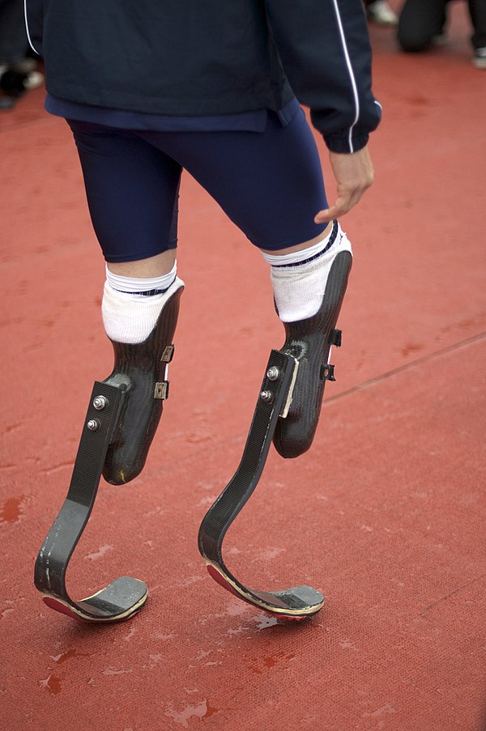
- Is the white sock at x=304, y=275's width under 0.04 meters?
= no
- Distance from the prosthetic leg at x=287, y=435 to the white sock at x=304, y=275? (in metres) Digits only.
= 0.23
